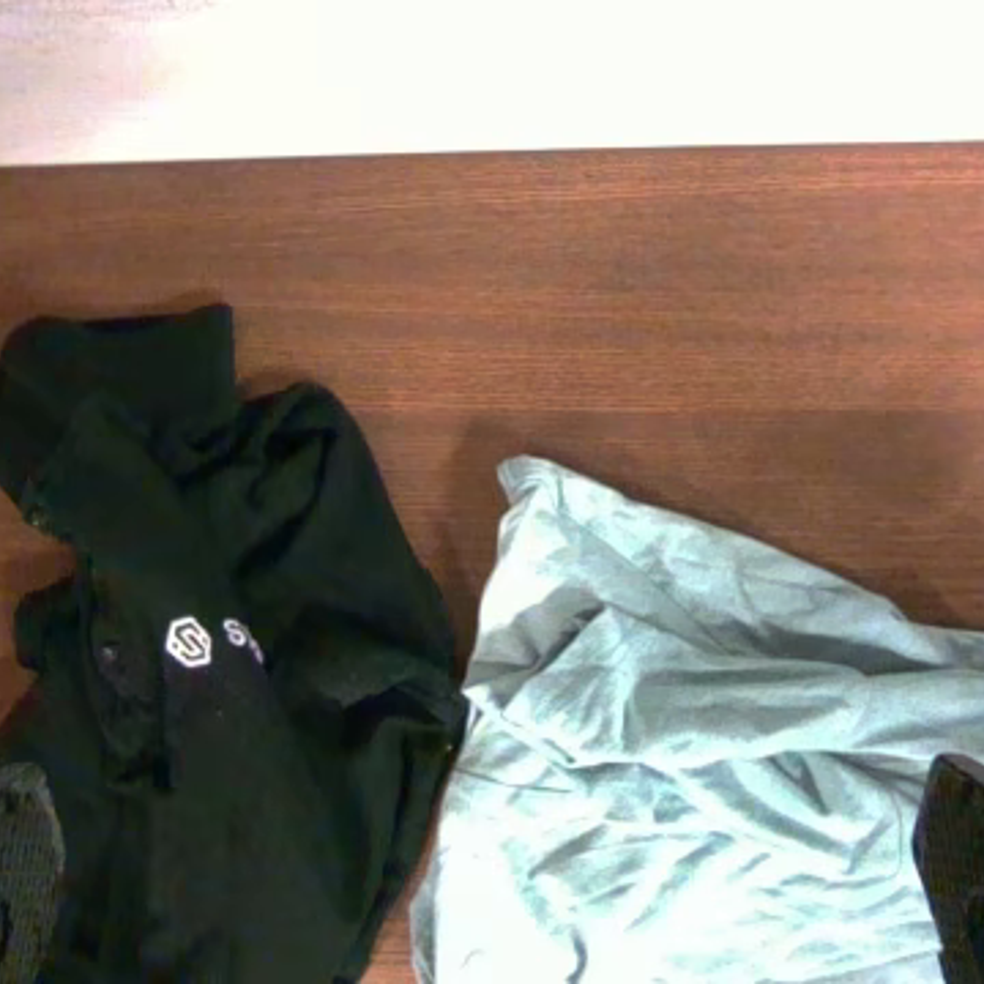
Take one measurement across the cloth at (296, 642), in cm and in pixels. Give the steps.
Actual span ~ 20.5 cm
Edges: (23, 662), (449, 631)
Apparent span = sqrt((449 - 23)**2 + (662 - 631)**2) = 427 px
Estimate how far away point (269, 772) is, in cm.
37.5
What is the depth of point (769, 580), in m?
0.417
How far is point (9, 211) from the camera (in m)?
0.509
